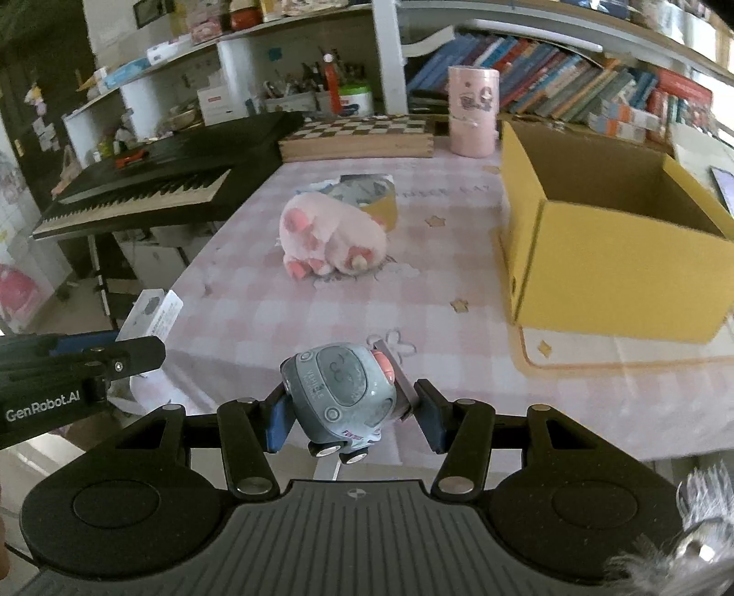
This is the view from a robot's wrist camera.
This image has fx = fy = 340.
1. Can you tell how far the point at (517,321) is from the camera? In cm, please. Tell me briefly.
Relative to the camera, the point at (517,321) sits at a depth of 26.0 centimetres.
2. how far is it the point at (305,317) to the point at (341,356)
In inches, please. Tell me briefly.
The 3D distance between the point at (305,317) and the point at (341,356) comes to 7.6 inches.
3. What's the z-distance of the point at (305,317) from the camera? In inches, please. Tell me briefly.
Along the camera's viewing axis, the point at (305,317) is 12.0 inches out.
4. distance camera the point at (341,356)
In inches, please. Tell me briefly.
The point at (341,356) lies at roughly 4.6 inches from the camera.
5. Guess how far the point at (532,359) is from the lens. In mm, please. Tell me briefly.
Along the camera's viewing axis, the point at (532,359) is 239 millimetres out.
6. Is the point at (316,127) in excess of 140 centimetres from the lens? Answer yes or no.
No.
